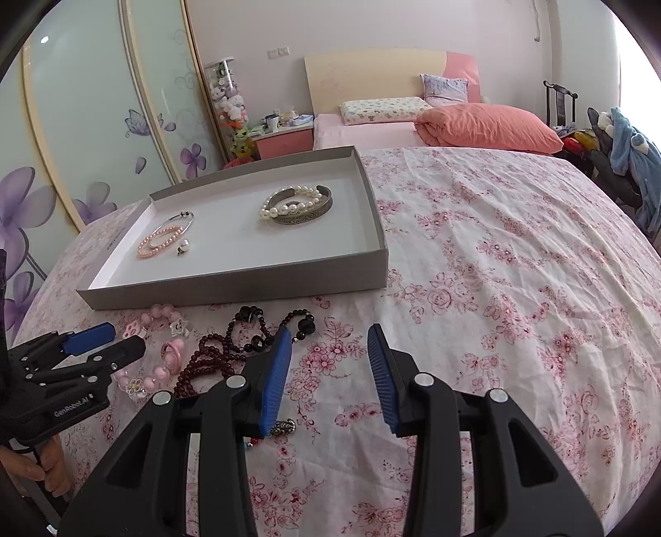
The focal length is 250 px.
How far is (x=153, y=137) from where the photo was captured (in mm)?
1112

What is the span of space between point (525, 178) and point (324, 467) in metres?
0.391

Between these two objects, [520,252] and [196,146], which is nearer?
[520,252]

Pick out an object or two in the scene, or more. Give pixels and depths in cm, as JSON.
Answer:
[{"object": "small metal charm", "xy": [285, 426], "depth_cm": 11.3}, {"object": "bedspread", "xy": [517, 288], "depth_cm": 15.0}]

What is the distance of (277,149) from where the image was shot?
1.782 metres

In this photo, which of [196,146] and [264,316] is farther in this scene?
[196,146]

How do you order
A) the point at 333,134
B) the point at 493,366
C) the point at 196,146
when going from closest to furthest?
1. the point at 493,366
2. the point at 333,134
3. the point at 196,146

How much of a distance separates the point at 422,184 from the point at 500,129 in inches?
38.62

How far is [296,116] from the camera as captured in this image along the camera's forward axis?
70.07 inches

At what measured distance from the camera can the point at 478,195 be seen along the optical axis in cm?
23.3

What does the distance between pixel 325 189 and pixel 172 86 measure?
186.9 cm

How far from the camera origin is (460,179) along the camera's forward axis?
26.8 centimetres

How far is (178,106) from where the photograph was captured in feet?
4.273

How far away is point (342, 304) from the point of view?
0.169 meters

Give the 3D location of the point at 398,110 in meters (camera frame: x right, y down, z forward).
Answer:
(0.466, -1.068, 1.439)

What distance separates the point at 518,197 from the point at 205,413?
0.335 meters

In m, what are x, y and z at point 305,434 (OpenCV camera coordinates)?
(-0.012, 0.086, 0.111)

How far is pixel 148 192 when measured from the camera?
3.717ft
